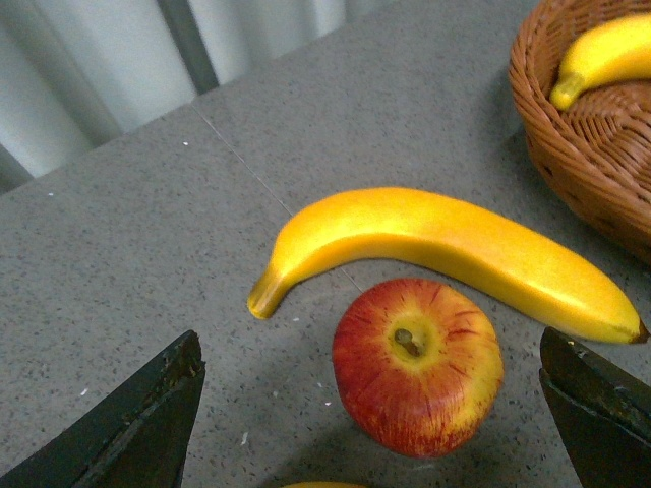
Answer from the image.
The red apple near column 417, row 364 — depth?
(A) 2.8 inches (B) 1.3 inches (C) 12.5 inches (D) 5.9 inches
D
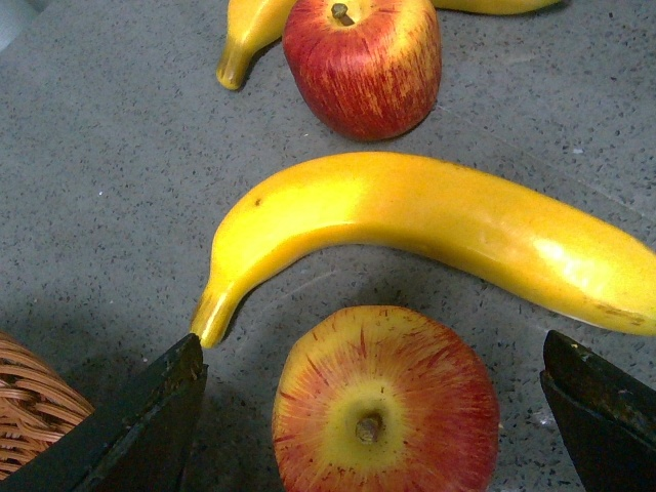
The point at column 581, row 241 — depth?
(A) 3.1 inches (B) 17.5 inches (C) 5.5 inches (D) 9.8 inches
C
